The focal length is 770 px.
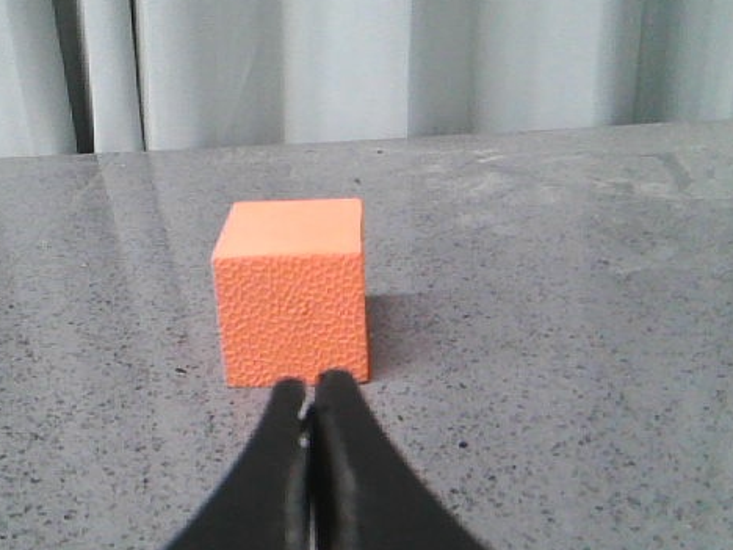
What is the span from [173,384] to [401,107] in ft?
1.285

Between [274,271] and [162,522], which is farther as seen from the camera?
[274,271]

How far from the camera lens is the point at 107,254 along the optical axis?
45.7 cm

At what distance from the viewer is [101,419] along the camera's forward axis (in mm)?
308

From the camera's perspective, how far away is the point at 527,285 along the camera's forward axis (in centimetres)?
40.5

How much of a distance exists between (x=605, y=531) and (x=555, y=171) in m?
0.357

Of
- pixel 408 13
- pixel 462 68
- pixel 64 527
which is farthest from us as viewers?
pixel 462 68

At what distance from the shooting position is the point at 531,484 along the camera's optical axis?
27.0 centimetres

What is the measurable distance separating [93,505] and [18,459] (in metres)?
0.043

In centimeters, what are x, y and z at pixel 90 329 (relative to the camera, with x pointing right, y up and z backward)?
(-13.5, -2.7, -37.3)

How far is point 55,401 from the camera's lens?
0.318 metres

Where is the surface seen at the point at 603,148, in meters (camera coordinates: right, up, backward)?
(0.184, 0.100, -0.614)

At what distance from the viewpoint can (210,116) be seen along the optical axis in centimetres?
65.7

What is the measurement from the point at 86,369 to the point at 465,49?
1.445 ft

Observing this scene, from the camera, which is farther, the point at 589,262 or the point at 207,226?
the point at 207,226

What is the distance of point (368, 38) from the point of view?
2.059 feet

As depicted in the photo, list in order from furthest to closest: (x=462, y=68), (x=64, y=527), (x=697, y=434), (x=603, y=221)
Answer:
(x=462, y=68) > (x=603, y=221) > (x=697, y=434) > (x=64, y=527)

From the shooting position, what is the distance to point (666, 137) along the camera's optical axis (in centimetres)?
63.3

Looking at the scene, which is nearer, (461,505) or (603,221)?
(461,505)

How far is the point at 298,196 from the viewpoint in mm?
539

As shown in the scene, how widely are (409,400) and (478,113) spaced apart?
41.4cm

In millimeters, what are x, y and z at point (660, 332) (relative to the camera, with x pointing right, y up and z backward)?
(130, -25, -359)

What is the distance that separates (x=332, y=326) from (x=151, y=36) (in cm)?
40.6
